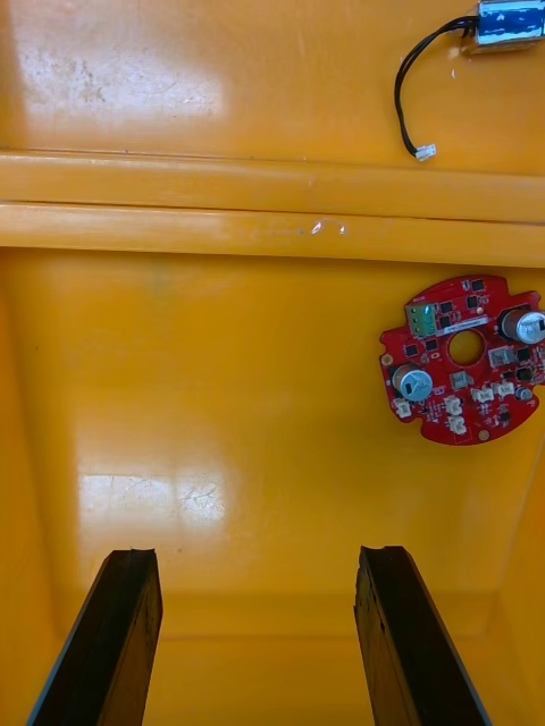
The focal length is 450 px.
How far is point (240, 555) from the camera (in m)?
0.284
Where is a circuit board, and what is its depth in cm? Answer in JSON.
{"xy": [499, 391], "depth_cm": 23.5}
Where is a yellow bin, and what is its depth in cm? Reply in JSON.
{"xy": [201, 268], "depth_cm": 22.3}
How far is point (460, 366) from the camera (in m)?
0.235
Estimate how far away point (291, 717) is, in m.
0.270
